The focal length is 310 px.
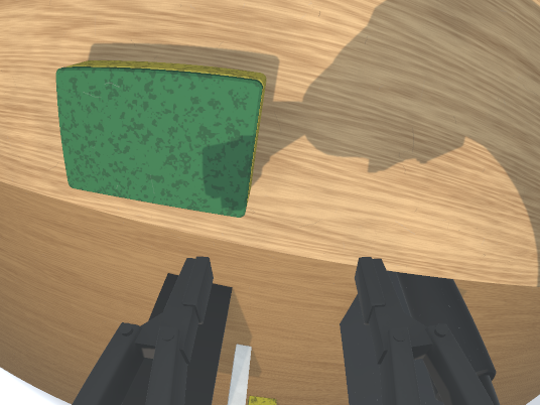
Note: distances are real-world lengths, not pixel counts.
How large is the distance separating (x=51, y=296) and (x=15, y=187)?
77.4 cm

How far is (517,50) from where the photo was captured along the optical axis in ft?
0.397

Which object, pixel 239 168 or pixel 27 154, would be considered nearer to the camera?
pixel 239 168

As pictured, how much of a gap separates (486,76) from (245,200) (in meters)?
0.151

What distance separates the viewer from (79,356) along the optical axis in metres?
1.908

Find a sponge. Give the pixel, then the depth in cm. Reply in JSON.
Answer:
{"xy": [161, 132], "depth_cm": 13.3}

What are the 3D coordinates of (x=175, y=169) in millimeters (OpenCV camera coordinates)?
(-45, -16, 143)

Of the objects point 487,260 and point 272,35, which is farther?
point 487,260

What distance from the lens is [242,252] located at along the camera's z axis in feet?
3.873

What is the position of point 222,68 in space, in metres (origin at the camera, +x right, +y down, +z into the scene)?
(-0.024, -0.066, 0.141)

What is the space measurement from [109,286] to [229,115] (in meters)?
1.547

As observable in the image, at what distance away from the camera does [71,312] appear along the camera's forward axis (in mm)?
1565

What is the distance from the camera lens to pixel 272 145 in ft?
0.541

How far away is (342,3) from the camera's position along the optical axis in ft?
0.404

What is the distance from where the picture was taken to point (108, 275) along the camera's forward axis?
132.7cm

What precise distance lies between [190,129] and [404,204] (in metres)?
0.133

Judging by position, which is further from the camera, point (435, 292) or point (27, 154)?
point (435, 292)

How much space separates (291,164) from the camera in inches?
6.70
